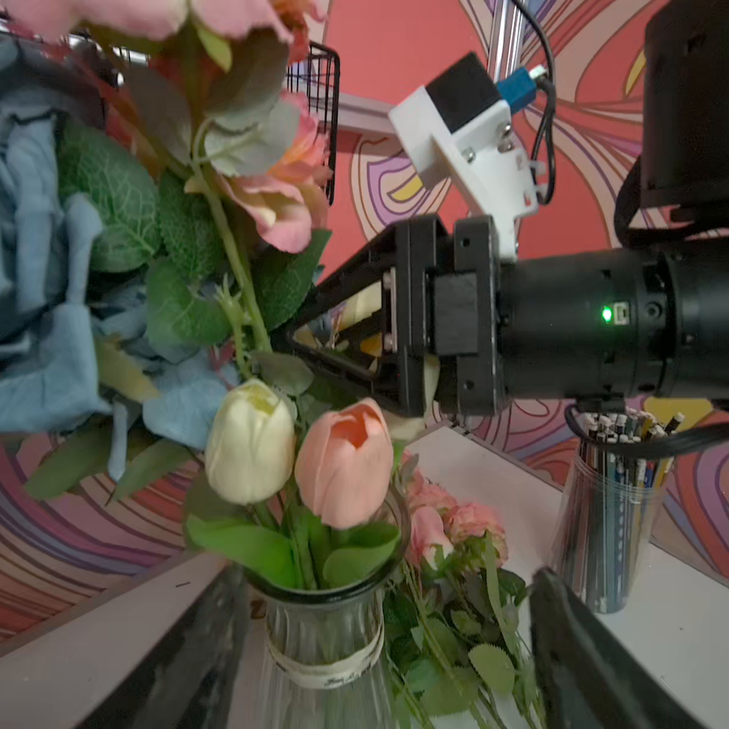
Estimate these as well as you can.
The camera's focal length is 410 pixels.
* **fingers-to-pink tulip at 345,451 vertical offset, tool frame (metres):** up by 0.002
* **fingers-to-vase at 325,677 vertical offset, tool frame (metres):** down by 0.163
* **required lateral move for the pink tulip at 345,451:** left
* **sideways move to the vase at 325,677 (metres):** left by 0.032
